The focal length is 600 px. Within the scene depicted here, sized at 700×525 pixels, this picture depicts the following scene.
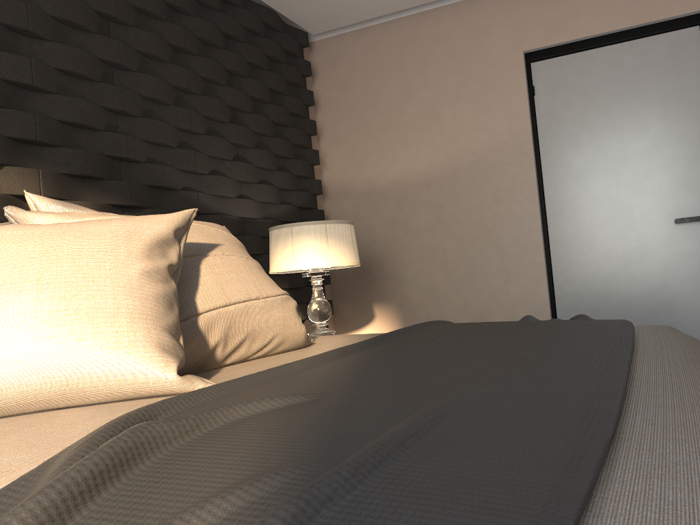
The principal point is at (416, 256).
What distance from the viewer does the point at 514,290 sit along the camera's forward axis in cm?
367

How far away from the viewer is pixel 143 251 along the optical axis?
1169mm

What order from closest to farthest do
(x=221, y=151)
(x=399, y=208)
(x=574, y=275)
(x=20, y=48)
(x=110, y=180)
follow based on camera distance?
(x=20, y=48) → (x=110, y=180) → (x=221, y=151) → (x=574, y=275) → (x=399, y=208)

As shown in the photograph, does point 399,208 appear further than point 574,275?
Yes

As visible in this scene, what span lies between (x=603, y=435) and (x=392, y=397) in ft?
0.95

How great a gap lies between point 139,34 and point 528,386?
255 centimetres

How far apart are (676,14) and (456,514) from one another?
354 cm

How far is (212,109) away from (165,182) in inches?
21.8

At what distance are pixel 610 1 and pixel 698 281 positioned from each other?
167cm

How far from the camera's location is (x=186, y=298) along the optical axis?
4.40ft

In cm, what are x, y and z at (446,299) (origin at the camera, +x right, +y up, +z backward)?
(19, -27, -384)

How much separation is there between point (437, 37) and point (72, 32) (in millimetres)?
2173

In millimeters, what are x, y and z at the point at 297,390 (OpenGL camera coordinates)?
(-177, -201, -900)

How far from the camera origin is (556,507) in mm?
470

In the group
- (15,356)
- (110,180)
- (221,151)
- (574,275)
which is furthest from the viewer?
(574,275)

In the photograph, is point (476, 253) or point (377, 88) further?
point (377, 88)

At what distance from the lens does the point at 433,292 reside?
3.87m

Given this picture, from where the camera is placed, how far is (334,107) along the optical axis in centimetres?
414

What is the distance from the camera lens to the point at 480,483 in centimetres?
52

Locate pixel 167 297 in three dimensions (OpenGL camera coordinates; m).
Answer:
(-0.48, -0.08, -1.16)

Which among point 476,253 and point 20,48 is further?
point 476,253

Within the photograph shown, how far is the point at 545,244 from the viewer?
3.64 metres

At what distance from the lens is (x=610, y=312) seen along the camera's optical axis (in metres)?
3.51
